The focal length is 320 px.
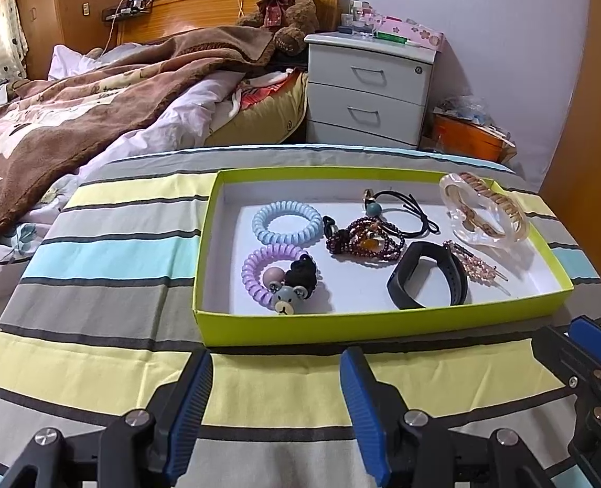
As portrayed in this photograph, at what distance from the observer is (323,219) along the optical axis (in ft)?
0.838

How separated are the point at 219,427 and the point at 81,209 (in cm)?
26.5

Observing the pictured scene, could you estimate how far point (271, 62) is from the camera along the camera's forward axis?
1016mm

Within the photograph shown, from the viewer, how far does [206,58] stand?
804 mm

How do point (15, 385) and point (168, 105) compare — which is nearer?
point (15, 385)

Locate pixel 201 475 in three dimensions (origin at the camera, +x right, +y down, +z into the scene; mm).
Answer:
(-47, 112, 121)

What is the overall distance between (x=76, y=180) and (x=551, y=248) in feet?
2.180

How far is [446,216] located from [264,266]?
0.180 m

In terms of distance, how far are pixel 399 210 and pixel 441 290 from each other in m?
0.094

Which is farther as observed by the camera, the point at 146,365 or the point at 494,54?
the point at 494,54

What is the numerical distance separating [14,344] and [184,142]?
517 millimetres

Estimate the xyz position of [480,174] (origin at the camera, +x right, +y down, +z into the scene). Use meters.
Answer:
(0.236, -0.095, 0.369)

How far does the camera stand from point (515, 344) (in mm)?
185

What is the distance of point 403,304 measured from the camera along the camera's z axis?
7.77 inches

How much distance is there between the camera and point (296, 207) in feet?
0.882

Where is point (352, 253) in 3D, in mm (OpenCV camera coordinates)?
(37, 7, 232)

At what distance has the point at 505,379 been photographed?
0.166 m

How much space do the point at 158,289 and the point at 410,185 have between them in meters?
0.235

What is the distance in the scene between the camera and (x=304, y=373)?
0.169m

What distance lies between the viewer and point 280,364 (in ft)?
0.565

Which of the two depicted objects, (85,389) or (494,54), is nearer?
(85,389)

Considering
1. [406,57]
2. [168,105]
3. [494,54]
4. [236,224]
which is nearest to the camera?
[236,224]

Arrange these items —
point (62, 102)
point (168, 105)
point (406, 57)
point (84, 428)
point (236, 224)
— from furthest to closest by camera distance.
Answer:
point (62, 102) → point (406, 57) → point (168, 105) → point (236, 224) → point (84, 428)
